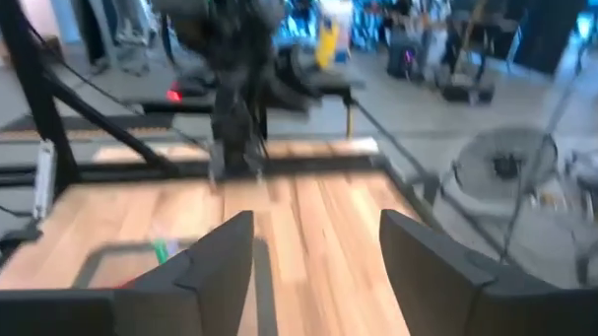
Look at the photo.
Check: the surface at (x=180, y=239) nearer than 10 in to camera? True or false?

False.

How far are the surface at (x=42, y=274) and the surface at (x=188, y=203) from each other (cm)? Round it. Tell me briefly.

The distance from the surface at (x=42, y=274) to the surface at (x=188, y=203) is 26 cm.

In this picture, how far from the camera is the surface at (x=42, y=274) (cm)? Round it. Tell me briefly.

Looking through the camera, the surface at (x=42, y=274) is about 47 cm away.

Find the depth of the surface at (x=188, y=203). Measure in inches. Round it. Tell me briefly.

Along the camera's viewing axis, the surface at (x=188, y=203) is 25 in out.

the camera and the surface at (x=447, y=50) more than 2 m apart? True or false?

True.

